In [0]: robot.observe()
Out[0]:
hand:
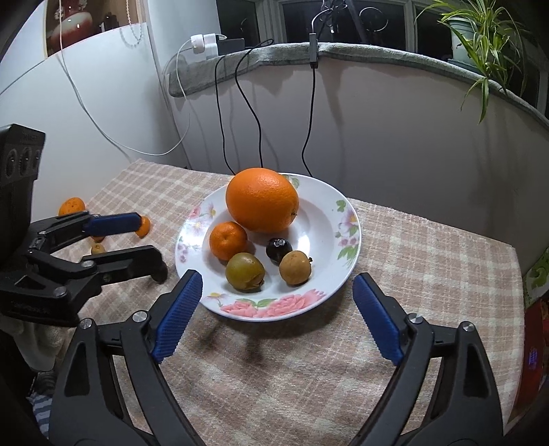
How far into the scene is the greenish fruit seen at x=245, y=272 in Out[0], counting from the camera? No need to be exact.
The greenish fruit seen at x=245, y=272 in Out[0] sits about 0.16m away.

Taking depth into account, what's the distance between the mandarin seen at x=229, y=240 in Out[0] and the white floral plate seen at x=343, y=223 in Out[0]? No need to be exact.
~0.11m

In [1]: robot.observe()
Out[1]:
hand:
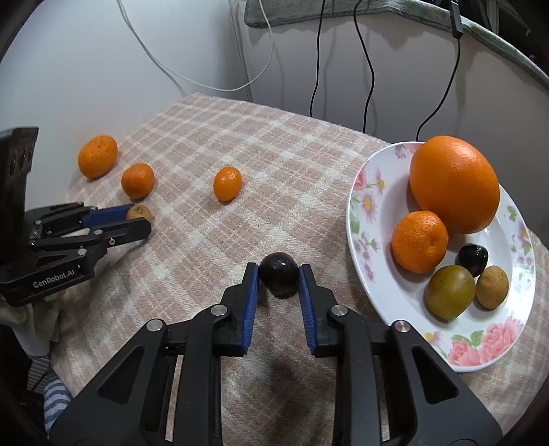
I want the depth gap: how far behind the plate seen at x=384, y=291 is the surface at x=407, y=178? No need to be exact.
Something like 0.05m.

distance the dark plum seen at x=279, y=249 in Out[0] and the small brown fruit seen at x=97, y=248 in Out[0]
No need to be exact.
Somewhere around 0.26m.

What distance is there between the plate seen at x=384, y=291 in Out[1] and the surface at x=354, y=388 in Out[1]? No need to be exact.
0.06m

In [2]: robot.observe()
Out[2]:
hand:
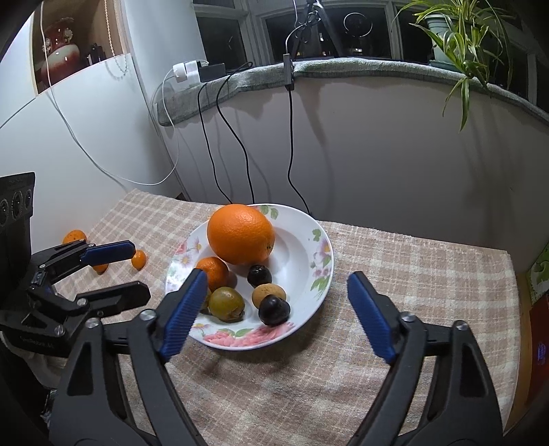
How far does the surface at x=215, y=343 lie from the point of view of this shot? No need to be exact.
About 0.14m from the camera.

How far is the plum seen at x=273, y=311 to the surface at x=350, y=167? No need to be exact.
Around 0.33m, point to point.

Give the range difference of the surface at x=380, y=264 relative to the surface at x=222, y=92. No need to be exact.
Looks like -0.17m.

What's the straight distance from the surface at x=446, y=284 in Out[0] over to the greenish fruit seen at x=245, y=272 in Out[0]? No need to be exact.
About 0.20m apart.

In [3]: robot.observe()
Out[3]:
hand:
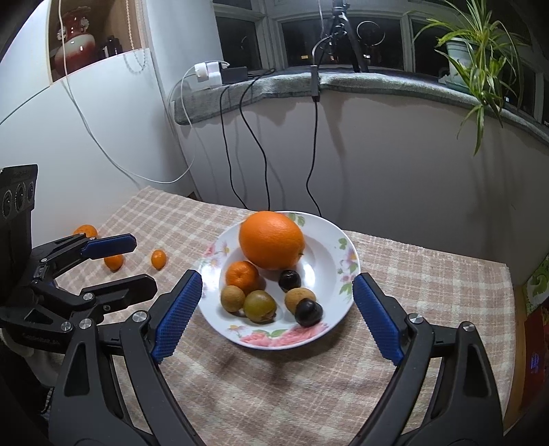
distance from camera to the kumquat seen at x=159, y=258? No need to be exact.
Depth: 0.27m.

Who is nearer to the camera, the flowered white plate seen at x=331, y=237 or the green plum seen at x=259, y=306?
the green plum

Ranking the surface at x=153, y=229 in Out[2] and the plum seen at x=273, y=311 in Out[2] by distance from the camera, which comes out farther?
Farther: the surface at x=153, y=229 in Out[2]

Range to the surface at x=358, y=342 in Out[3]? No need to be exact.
0.17m from the camera.

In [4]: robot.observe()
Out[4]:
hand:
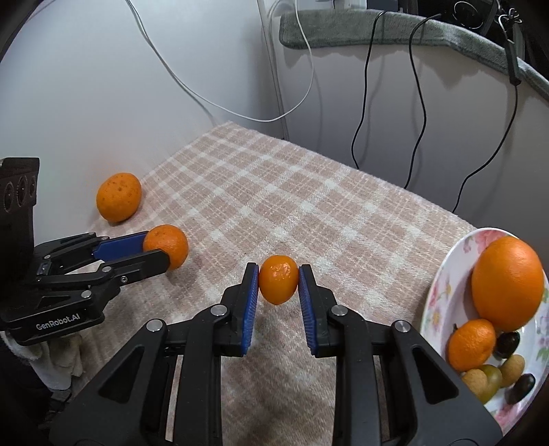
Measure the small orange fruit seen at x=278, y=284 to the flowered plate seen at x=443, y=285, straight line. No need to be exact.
My estimate is 0.11m.

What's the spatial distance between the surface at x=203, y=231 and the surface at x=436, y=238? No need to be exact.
Approximately 0.23m.

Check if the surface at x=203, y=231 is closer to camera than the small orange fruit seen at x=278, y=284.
no

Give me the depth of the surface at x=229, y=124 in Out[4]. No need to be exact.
The camera is 0.35m from the surface at x=229, y=124 in Out[4].

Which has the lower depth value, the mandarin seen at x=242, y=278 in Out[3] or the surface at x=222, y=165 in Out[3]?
The mandarin seen at x=242, y=278 in Out[3] is the nearer one.

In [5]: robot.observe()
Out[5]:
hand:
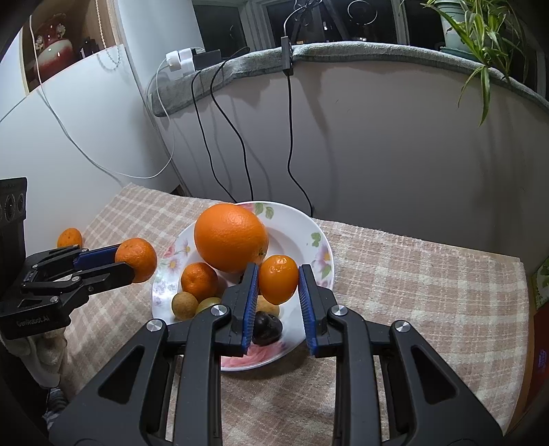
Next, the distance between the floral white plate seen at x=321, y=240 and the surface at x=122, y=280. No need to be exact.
That's roughly 0.17m.

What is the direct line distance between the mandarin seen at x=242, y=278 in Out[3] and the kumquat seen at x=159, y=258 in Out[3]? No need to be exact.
Looks like 0.15m.

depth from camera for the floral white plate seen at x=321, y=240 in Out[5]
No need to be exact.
Approximately 0.18m.

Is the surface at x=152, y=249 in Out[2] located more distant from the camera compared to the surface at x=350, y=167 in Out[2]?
no

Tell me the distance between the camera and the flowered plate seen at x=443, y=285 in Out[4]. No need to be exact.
Approximately 0.10m.

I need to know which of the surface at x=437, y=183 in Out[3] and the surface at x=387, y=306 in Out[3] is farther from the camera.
The surface at x=437, y=183 in Out[3] lies farther out.

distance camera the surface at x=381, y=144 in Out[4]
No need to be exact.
I'd estimate 0.36m.

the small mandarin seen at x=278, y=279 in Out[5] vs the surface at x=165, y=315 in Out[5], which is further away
The surface at x=165, y=315 in Out[5] is further away.

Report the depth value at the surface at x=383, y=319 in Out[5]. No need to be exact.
It's 0.15m away.

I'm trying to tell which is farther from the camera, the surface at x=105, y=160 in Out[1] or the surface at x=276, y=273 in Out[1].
I think the surface at x=105, y=160 in Out[1].

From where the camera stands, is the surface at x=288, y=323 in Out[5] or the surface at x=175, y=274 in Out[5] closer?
Closer: the surface at x=288, y=323 in Out[5]

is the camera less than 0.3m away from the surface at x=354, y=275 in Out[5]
yes

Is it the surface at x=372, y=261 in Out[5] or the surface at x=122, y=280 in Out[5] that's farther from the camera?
That would be the surface at x=372, y=261 in Out[5].

